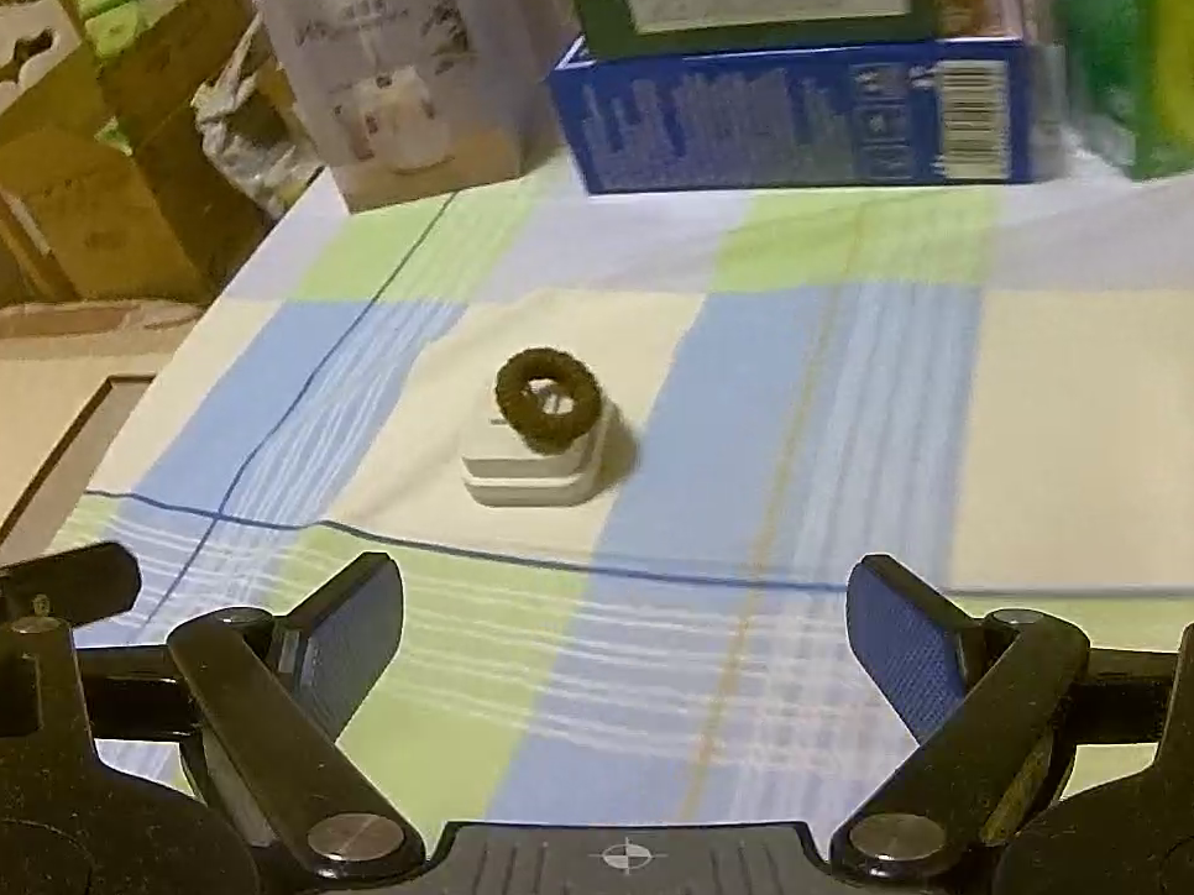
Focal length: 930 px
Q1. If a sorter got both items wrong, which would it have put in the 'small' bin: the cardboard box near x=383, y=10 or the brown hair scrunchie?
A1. The cardboard box.

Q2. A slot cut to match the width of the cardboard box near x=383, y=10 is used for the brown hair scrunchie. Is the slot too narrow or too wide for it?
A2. Too wide.

